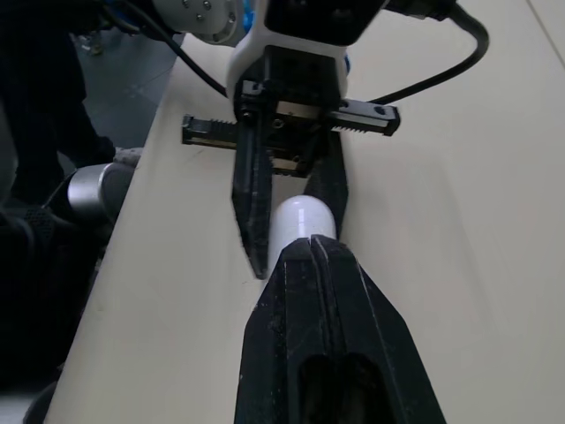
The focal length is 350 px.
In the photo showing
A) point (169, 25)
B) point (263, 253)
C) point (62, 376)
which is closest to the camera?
point (263, 253)

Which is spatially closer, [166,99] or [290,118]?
[290,118]

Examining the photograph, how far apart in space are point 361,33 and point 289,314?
0.416ft

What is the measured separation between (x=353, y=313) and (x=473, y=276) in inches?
7.59

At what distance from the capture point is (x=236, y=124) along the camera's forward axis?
0.17m

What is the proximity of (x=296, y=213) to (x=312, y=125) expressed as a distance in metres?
0.06

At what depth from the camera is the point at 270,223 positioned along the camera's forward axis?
0.13m

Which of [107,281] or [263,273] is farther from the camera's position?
[107,281]

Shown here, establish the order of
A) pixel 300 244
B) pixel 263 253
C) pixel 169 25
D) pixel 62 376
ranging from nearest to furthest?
pixel 300 244 < pixel 263 253 < pixel 62 376 < pixel 169 25

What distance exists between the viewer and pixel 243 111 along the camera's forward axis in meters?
0.15

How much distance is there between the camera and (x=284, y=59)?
152mm

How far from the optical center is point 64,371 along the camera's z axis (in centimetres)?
19.3

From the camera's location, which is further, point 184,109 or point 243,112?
point 184,109

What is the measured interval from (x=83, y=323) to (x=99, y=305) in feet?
0.04

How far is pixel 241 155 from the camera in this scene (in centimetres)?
14.3

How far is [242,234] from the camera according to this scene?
129mm

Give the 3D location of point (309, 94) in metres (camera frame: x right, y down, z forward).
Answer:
(0.011, -0.051, 0.148)

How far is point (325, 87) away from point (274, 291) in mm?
110

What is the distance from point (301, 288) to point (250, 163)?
8.1 centimetres

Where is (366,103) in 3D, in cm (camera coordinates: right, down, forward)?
(4.1, -5.4, 17.0)

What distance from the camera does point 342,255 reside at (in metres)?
0.08

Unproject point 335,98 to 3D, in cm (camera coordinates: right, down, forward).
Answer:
(2.2, -5.1, 15.3)

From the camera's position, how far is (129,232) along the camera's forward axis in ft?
0.78
